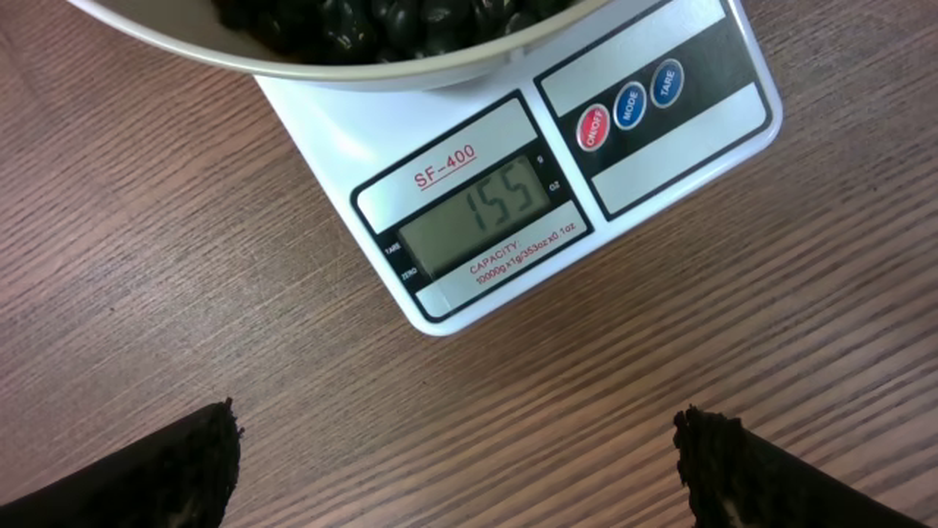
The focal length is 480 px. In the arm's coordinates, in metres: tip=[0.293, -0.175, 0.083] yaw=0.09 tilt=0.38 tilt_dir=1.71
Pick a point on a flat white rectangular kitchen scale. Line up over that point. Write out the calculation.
Flat white rectangular kitchen scale: pixel (352, 140)
Going straight down, the gripper lands at: (473, 332)
Gap right in the image ≈ -0.040 m
Gap up in the image ≈ 0.070 m
Image right, in the arm's axes = (cos(yaw), sin(yaw)) = (cos(0.09), sin(0.09)) = (0.996, 0.090)
Image up, in the arm's axes = (-sin(yaw), cos(yaw)) = (-0.090, 0.996)
Move = gap right × image right + gap up × image up = -0.040 × (0.996, 0.090) + 0.070 × (-0.090, 0.996) = (-0.046, 0.066) m
Goal = tip + move = (0.293, -0.175) + (-0.046, 0.066) = (0.247, -0.109) m
Distance to move = √((-0.046)² + 0.066²) = 0.080 m
Already lined up (within 0.02 m)? 0.080 ≥ 0.02, so no
